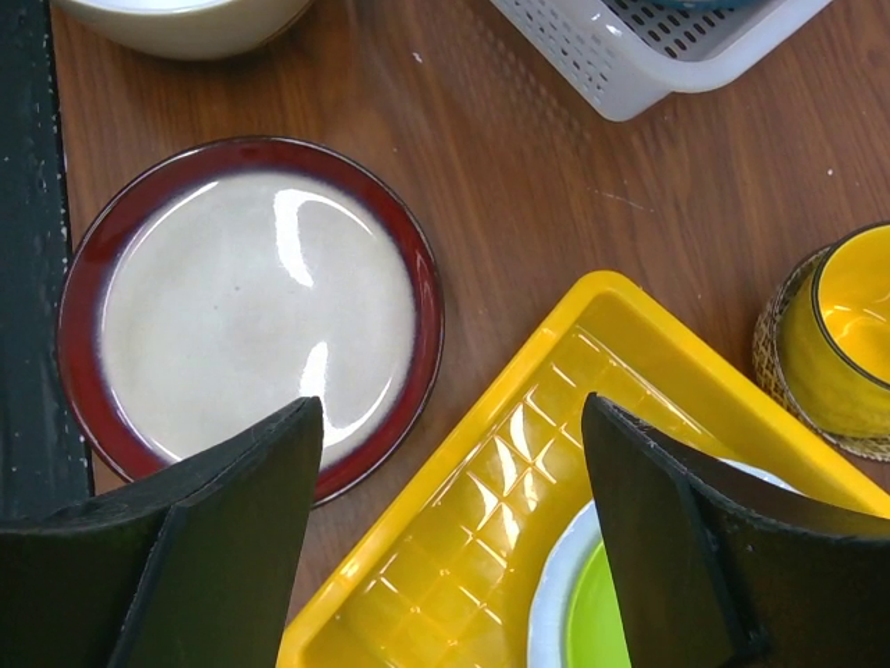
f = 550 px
quick check: the white bowl at 168,28 left or right of the tool tip
Reply in plain English. From what I can see, left.
How far forward is the mug at 821,379, measured from the fingertips along where the gripper points? Reply in plain English. Roughly 6.8 cm ahead of the tips.
Side of the mug at 821,379 with respect to the end effector: left or right? Reply in plain English. Right, judging by the image.
What is the projected distance from the fingertips to the red-rimmed bowl at 128,451 along the approach direction? Reply in plain English. That'd be 5.2 cm.
How far ahead of your fingertips is the white bowl at 168,28, counting only the way the gripper faces? Reply in plain English. 20.3 cm in the pointing direction.
left/right distance from the fingertips to the tray at 434,590
Reply in plain English. 1.0 cm left, approximately.
Is the target, the red-rimmed bowl at 128,451, left or right of where the fingers are? Reply in plain English. From what I can see, left.
